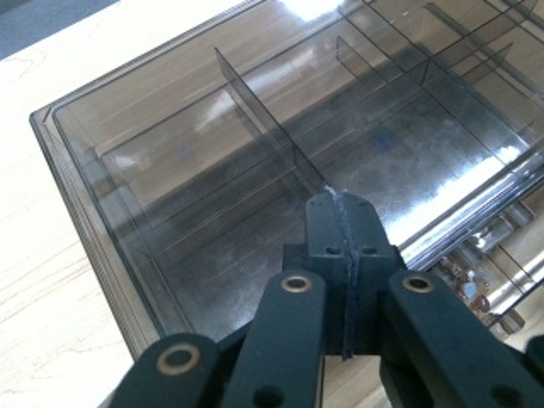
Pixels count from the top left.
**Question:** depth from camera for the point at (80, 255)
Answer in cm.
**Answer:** 23.5 cm

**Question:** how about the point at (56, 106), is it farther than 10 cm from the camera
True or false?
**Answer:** true

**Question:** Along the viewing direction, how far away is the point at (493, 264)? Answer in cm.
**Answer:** 20.3 cm

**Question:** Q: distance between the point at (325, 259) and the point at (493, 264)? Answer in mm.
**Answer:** 171 mm

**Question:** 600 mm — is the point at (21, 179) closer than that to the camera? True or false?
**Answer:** true

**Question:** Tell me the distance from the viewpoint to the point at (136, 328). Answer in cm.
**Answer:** 10.7 cm

